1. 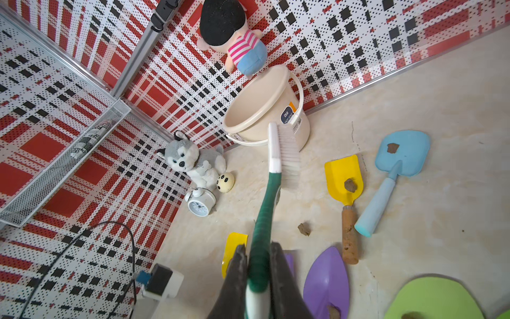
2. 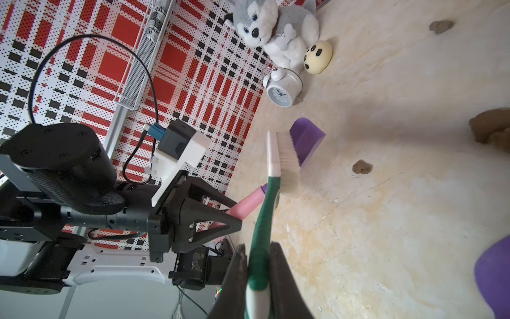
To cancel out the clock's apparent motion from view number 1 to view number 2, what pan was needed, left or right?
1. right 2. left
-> 1.
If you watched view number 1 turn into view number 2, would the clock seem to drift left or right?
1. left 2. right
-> 2.
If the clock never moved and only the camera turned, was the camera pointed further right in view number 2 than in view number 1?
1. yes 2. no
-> 2.
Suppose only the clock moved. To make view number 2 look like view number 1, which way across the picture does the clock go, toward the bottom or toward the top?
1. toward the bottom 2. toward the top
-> 1.
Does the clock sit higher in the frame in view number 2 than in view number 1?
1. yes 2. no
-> 1.
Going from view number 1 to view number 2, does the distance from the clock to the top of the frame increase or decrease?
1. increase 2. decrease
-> 2.
